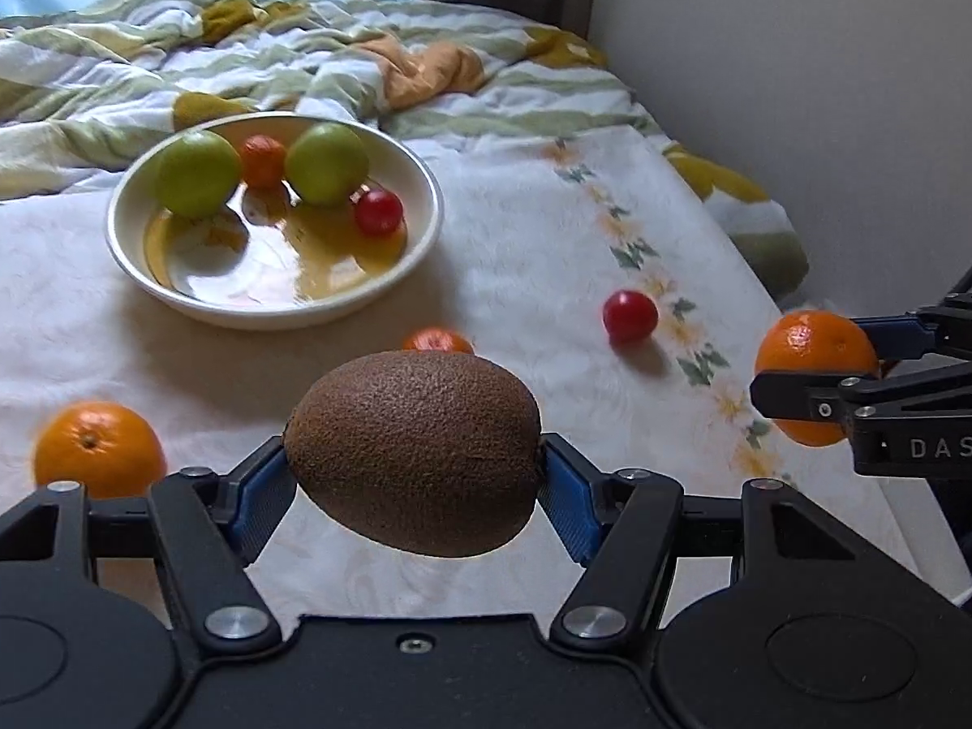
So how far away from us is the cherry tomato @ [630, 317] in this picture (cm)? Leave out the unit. 31.8
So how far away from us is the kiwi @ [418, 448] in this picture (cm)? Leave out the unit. 11.7
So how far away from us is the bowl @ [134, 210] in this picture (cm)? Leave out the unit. 33.0
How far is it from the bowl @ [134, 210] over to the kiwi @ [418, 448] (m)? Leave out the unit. 0.285
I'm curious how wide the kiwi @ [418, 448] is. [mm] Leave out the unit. 54
